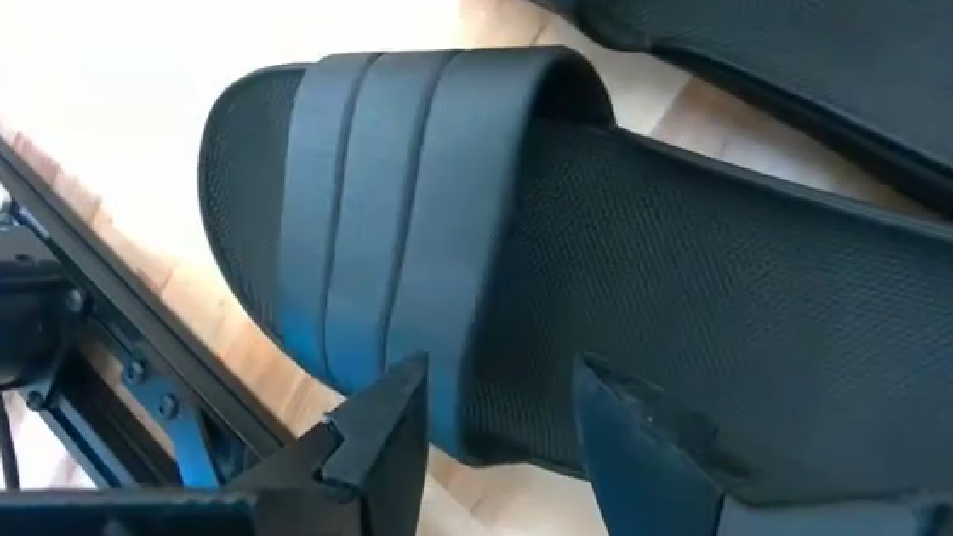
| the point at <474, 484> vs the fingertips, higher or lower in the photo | Lower. |
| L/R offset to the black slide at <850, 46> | Right 3 in. |
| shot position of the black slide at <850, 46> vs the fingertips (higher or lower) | Higher. |
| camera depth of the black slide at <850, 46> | 5 in. |
